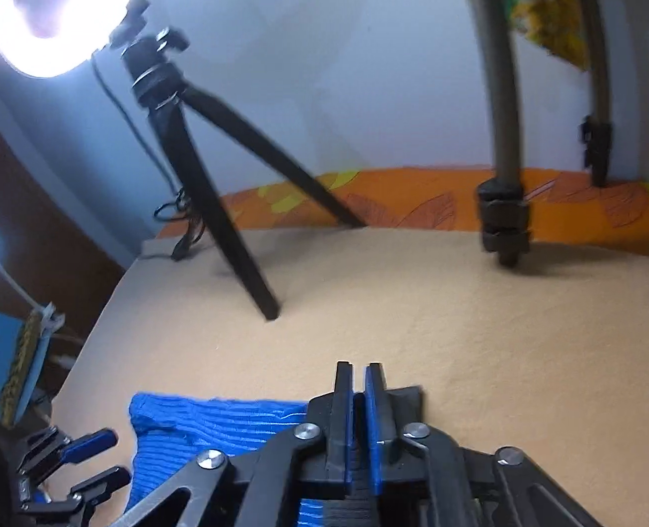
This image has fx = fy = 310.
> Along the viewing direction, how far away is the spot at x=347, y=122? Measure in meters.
0.25 meters
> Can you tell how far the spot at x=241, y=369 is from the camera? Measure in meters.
0.20 meters
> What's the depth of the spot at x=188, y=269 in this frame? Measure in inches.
13 inches
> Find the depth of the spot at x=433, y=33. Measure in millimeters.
149 millimeters
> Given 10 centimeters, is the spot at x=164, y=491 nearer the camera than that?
yes
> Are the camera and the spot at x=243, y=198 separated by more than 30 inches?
no
